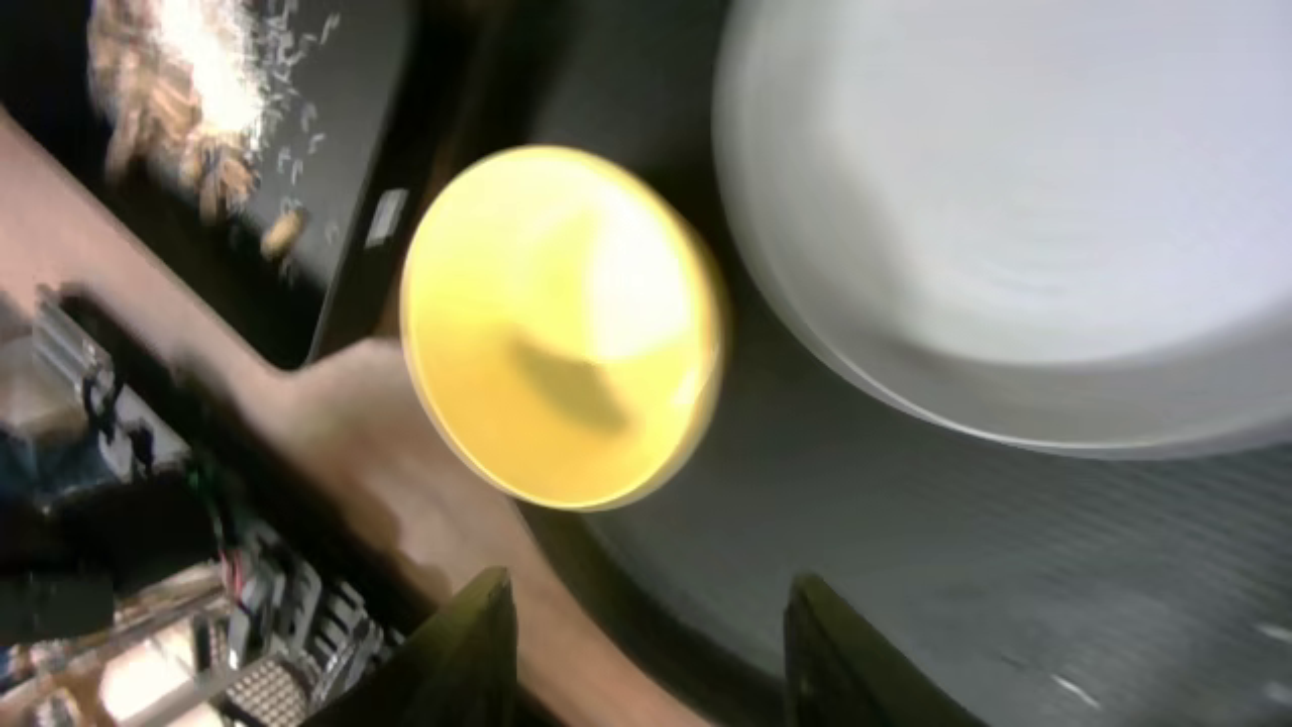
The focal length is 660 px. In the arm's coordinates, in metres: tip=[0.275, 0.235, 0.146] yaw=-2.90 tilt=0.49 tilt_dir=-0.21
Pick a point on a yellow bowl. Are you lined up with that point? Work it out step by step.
Yellow bowl: pixel (562, 312)
Going straight down, the gripper lands at: (833, 376)
Offset right in the picture: about -0.108 m
Offset up in the picture: about 0.015 m
Picture right, in the arm's axes = (cos(yaw), sin(yaw)) = (cos(-2.90), sin(-2.90)) = (-0.971, -0.239)
Picture up, in the arm's axes = (-sin(yaw), cos(yaw)) = (0.239, -0.971)
Move = offset right * picture right + offset up * picture up = -0.108 * (-0.971, -0.239) + 0.015 * (0.239, -0.971) = (0.108, 0.011) m
Target = tip + move = (0.275, 0.235) + (0.108, 0.011) = (0.383, 0.246) m
Distance to move = sqrt(0.108^2 + 0.011^2) = 0.109 m
Lined up (within 0.02 m)? 0.109 >= 0.02, so no
